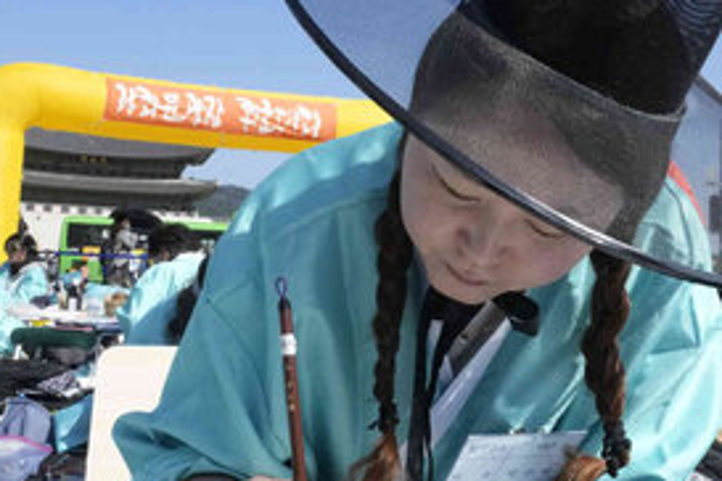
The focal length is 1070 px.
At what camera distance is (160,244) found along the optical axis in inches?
296

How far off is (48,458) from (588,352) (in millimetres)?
4304

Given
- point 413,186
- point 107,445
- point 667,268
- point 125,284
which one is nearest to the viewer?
point 667,268

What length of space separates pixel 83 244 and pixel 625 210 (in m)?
25.1

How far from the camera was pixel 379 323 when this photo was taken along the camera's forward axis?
1.25 meters

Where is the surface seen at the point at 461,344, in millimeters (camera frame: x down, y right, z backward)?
(132, 128, -1338)

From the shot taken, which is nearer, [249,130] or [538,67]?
[538,67]

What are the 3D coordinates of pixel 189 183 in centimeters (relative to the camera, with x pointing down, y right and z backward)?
(-196, -591, -3749)

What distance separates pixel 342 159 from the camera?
138cm

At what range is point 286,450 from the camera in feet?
4.21

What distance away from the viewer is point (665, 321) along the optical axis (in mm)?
1310

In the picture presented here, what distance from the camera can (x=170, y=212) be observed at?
37.7 meters

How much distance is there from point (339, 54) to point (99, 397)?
11.4ft

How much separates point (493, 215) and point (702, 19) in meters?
0.27

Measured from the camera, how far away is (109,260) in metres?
14.7

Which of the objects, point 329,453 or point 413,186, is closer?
point 413,186

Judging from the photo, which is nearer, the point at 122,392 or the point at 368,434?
the point at 368,434

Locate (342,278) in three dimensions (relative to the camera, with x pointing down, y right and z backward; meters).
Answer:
(0.05, -0.02, -1.29)

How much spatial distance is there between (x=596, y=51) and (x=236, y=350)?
58 centimetres

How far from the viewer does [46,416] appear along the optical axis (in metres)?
5.50

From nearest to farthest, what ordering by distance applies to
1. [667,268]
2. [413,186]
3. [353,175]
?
[667,268], [413,186], [353,175]

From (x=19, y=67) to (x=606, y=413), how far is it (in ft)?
40.9

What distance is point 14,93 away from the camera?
1261 centimetres
